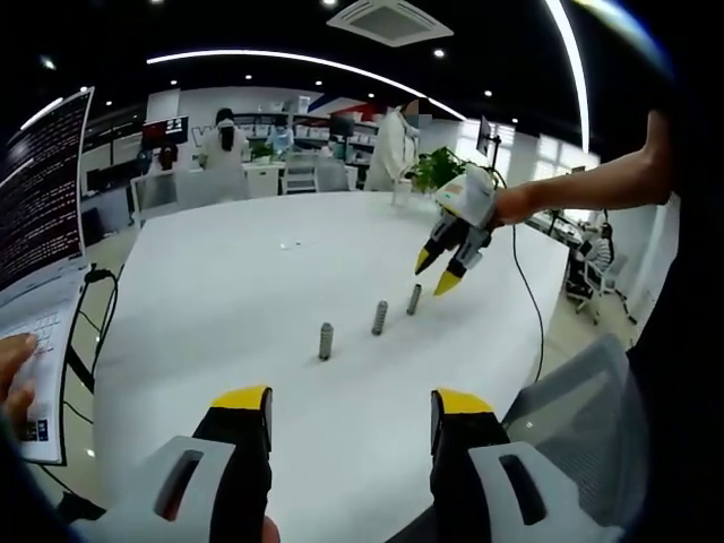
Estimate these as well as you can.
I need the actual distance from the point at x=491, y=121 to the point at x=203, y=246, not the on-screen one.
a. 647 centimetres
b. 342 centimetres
a
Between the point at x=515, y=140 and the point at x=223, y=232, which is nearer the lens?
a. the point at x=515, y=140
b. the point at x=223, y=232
b
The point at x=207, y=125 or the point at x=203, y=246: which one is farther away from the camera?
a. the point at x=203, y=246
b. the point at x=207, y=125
b
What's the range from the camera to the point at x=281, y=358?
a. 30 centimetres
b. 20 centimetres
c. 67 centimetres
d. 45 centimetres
a
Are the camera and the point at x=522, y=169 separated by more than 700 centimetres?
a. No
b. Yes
a
